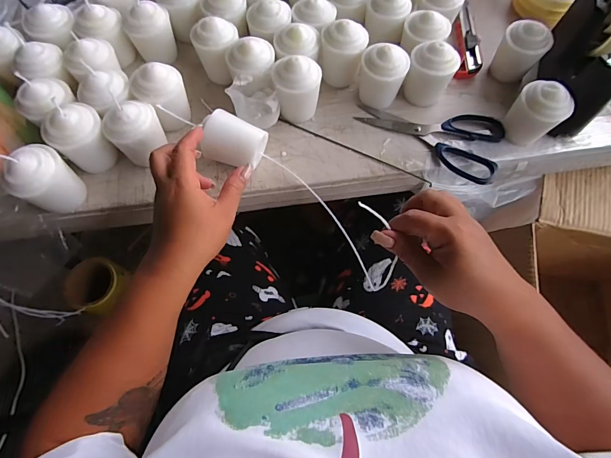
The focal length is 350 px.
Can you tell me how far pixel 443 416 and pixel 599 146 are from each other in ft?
1.378

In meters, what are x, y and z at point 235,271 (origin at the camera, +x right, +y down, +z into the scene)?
(-0.107, 0.065, 0.535)

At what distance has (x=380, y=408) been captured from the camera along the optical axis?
229mm

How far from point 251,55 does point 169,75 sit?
96 millimetres

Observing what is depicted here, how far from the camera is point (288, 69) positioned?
0.395m

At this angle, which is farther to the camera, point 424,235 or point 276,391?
point 424,235

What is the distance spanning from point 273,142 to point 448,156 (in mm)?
219

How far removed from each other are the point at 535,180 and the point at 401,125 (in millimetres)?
255

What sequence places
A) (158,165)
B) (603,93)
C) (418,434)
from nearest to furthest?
(418,434), (158,165), (603,93)

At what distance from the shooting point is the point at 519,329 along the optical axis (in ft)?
0.876

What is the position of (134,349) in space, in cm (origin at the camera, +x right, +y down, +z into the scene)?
(-15.0, 10.6, 30.9)

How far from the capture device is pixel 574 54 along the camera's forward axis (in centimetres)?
43.2

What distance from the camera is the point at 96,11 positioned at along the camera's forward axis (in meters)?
0.429

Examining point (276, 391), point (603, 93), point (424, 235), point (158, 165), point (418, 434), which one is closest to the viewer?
point (418, 434)

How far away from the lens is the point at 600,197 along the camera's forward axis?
1.761 ft

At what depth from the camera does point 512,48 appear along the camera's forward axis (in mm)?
450

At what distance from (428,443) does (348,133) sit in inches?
13.60

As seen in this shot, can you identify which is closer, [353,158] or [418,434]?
[418,434]

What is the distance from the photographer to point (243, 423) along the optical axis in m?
0.219

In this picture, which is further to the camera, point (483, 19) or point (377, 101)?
point (483, 19)

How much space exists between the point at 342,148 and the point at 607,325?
0.646m

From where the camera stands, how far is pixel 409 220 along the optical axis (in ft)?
0.970

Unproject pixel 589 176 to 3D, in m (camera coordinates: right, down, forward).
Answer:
(0.436, -0.081, 0.541)
